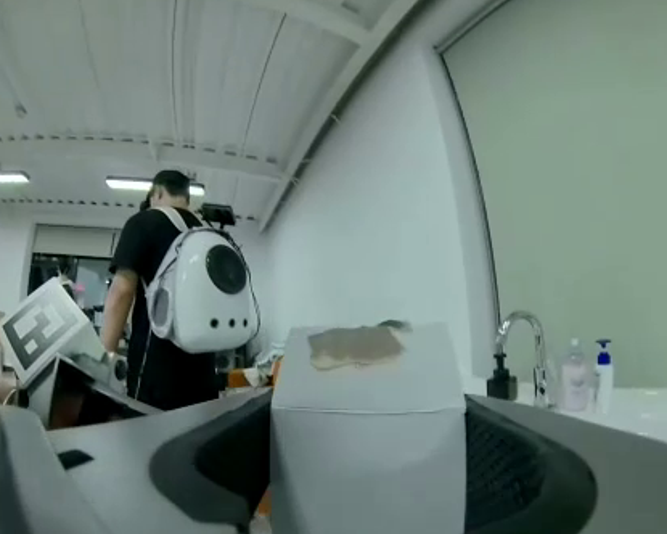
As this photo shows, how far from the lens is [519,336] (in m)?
0.703

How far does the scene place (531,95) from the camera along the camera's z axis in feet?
2.213

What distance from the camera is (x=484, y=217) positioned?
89.5cm

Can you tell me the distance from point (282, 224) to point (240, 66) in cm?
202.6

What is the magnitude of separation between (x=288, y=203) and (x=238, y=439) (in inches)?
128.79

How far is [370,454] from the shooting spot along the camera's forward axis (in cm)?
6.4

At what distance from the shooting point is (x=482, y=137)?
2.953ft

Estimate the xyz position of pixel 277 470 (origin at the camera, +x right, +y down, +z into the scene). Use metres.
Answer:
(-0.022, 0.070, 0.069)

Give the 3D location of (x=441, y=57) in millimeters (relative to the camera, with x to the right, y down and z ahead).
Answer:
(604, -1290, 1127)

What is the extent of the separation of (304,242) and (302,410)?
237.3 cm

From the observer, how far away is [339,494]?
0.063 m

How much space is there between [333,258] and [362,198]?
0.502m

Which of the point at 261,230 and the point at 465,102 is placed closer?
the point at 465,102

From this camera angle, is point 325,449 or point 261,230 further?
point 261,230

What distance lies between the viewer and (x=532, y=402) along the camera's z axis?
0.458 meters

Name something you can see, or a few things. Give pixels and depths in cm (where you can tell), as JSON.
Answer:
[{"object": "box", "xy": [365, 422], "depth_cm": 6.6}, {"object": "white backpack", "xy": [182, 293]}]

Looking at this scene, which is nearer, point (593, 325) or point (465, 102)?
point (593, 325)

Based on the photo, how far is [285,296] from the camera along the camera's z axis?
114.95 inches
